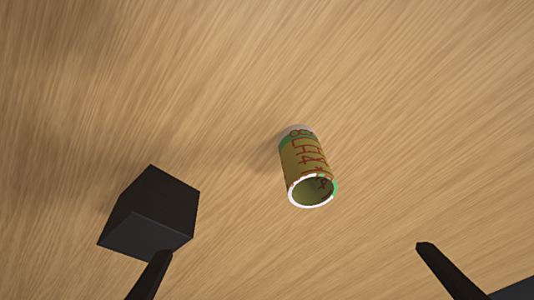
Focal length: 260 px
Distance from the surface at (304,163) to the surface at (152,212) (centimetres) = 11.3
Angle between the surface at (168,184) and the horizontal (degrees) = 90
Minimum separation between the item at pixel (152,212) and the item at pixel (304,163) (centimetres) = 8.3
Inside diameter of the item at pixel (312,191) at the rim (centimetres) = 2.8
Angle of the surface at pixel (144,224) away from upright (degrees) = 90
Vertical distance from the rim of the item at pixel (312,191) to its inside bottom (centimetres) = 5.0
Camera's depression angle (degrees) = 52
